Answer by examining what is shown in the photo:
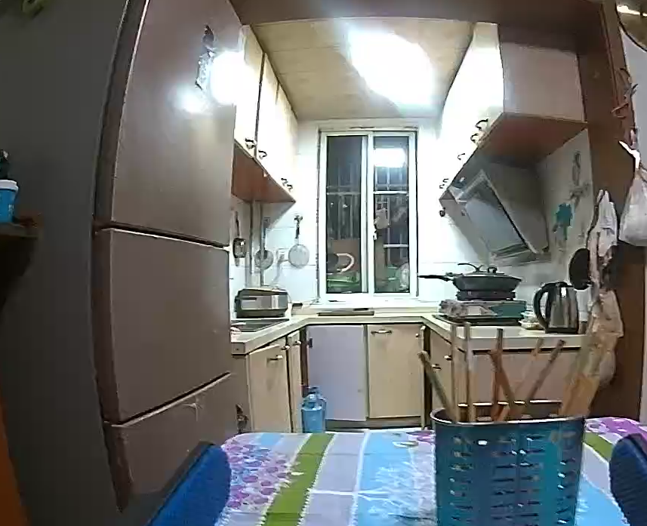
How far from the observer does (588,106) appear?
5.090 ft

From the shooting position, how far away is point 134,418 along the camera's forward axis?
78.7cm

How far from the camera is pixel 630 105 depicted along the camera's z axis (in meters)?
1.297

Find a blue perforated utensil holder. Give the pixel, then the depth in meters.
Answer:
(507, 484), 0.362 meters

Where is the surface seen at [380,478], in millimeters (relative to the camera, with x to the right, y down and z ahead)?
(69, 291, 579)

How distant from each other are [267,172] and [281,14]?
3.675 ft

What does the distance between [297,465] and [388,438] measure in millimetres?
183

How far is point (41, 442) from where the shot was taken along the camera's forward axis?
781mm

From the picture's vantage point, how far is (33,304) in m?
0.801

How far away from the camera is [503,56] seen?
1641mm

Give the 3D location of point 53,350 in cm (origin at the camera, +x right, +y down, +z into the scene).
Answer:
(-53.7, 14.8, 78.3)

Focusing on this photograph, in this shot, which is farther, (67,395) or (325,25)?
(325,25)

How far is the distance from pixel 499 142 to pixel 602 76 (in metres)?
0.625

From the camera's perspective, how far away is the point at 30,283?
806 mm

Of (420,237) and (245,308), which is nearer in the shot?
(245,308)

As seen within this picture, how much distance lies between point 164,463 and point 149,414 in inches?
4.48

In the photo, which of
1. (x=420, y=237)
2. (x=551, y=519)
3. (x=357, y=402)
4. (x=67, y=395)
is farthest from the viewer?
(x=420, y=237)

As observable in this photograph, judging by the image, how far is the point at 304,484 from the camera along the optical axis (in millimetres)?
577
